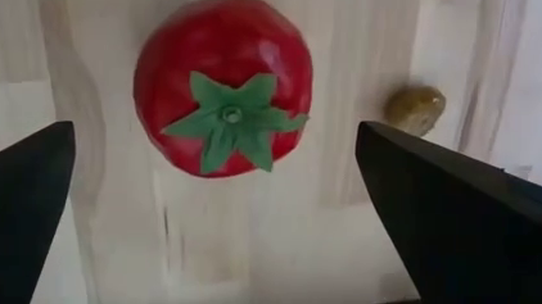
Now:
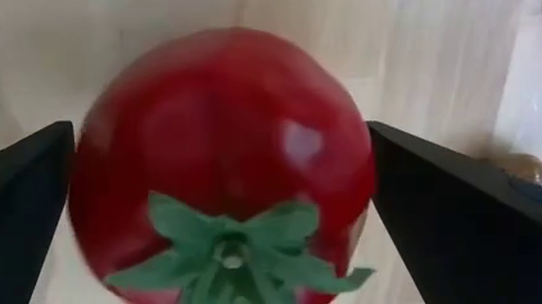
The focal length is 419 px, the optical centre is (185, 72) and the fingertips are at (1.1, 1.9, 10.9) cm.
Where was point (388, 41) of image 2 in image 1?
[334, 8]
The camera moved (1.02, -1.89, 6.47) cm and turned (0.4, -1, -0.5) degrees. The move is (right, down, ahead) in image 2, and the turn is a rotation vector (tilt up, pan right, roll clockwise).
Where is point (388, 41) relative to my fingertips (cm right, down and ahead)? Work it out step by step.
Same point in image 1: (334, 8)
Lens distortion: small
Corrected for the turn = (334, 8) rotated by (-0.4, 1, 0.5) degrees = (343, 12)
Disparity in x = 343 - 388 = -45 px
Pixels from centre = 343 - 185 = 158 px
Depth = (focal length * move right - pixels from centre * move ahead) / disparity = (419 * 1.02 - 158 * 6.47) / (-45) = (427.38 - 1022.26) / (-45) = -594.88 / (-45) = 13.2 cm
Right of the camera = (x - centre x) * depth / focal length = (388 - 185) * 13.2 / 419 = 6.4 cm
Down from the camera = (y - centre y) * depth / focal length = (41 - 72) * 13.2 / 419 = -1.0 cm
Offset = (right, down, depth) - fingertips = (6.4, -1.0, 13.2) - (1.1, 1.9, 10.9) = (5.3, -2.9, 2.3) cm
Would the fingertips close on that exact spot? no
